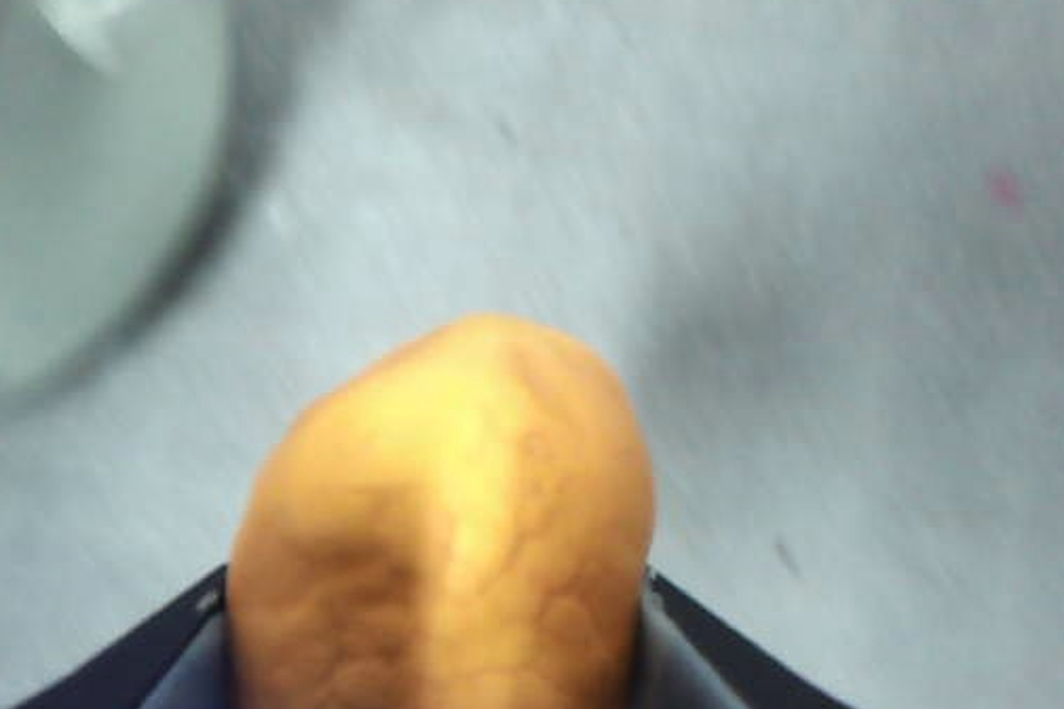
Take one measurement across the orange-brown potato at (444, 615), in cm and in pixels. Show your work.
Actual span ≈ 4.8 cm
Edge pixels: (231, 615), (636, 615)
Apparent span = 636 − 231 = 405 px
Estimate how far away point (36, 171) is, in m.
0.251
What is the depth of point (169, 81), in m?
0.285
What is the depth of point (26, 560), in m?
0.345
